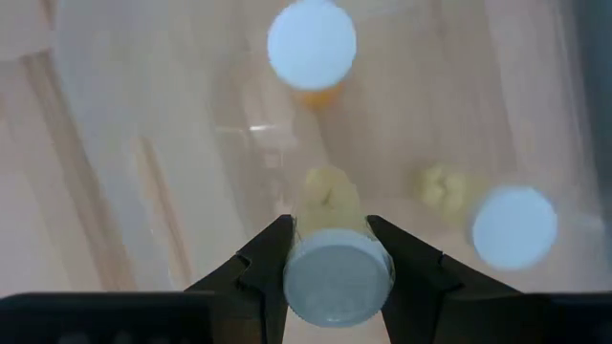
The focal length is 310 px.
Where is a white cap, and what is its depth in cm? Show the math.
Position in the image: (311, 33)
Opposite edges: (268, 45), (356, 45)
Apparent size = 356 - 268 = 88 px
Real size ≈ 2.6 cm
Distance from the camera = focal length × real size / apparent size = 310 × 2.6 / 88 = 9.2 cm
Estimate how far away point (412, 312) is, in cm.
7.2
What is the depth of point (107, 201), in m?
0.169
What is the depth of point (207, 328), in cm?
3.6
